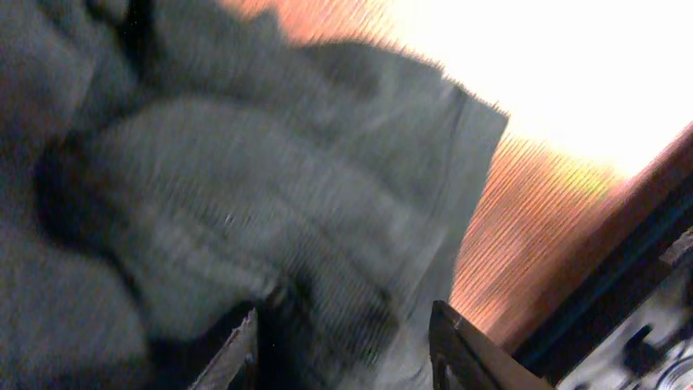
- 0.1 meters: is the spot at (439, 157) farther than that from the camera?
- Yes.
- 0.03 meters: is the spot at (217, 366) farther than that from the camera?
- Yes.
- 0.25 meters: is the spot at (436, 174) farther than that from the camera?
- No.
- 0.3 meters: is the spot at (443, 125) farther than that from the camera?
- No.
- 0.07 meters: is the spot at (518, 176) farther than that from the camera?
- Yes.
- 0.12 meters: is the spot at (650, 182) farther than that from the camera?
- Yes.
